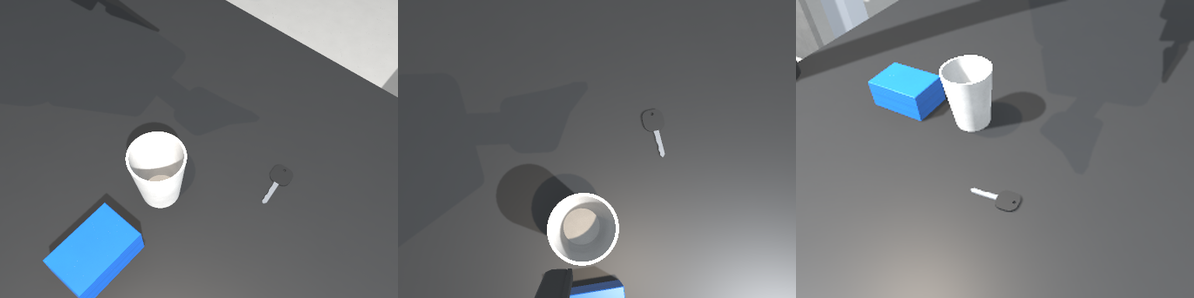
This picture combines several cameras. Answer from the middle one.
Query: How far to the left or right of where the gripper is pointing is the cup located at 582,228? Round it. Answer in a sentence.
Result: The left/right gap between the gripper fingers and the cup located at 582,228 measures 7 centimetres left.
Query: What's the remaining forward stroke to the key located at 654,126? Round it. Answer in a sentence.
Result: Measured along the approach axis, the fingertips are short of the key located at 654,126 by 35 centimetres.
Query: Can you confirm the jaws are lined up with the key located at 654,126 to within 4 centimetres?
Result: no
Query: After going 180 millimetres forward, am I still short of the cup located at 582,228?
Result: yes
